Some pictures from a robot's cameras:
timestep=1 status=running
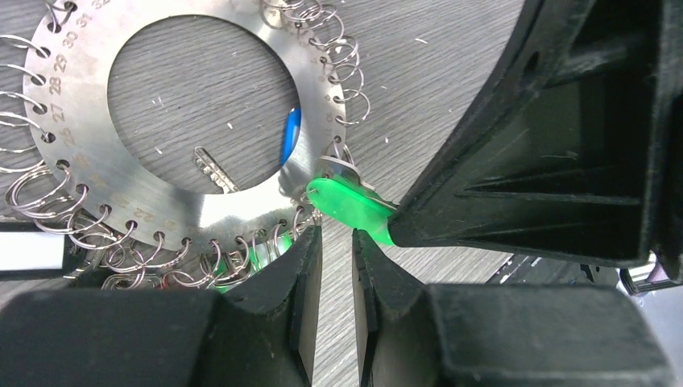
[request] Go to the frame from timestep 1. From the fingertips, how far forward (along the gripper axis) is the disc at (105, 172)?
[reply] 1.7 cm
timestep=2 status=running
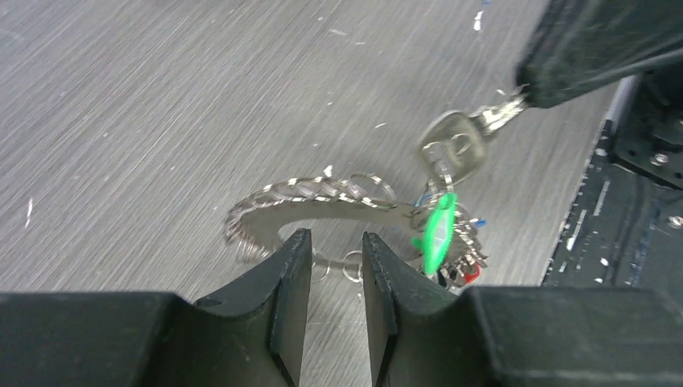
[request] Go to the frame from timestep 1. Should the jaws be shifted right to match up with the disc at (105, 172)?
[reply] no
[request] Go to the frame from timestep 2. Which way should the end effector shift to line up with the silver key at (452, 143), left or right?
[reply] right
